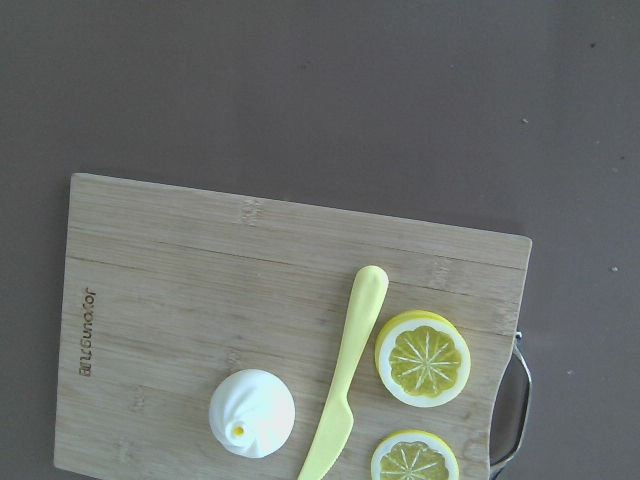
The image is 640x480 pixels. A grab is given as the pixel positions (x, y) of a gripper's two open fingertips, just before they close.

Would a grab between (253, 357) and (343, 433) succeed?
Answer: No

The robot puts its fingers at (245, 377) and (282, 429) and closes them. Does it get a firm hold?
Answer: No

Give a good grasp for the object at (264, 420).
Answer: [[210, 373], [301, 444]]

